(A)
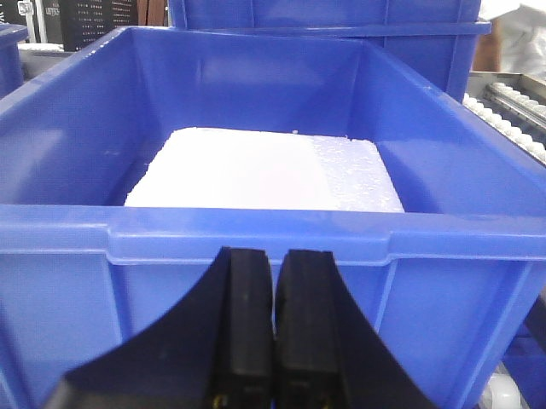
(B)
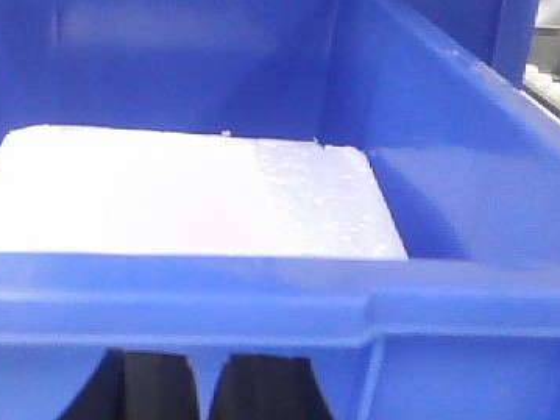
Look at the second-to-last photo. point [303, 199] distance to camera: 15.1 in
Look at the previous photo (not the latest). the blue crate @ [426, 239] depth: 7.5 in
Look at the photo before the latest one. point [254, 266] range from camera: 4.3 in
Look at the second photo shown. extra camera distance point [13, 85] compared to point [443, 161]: 8.9 in
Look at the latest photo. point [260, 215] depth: 17.3 in
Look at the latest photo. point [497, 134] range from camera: 13.6 in
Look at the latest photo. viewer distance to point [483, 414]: 9.9 in
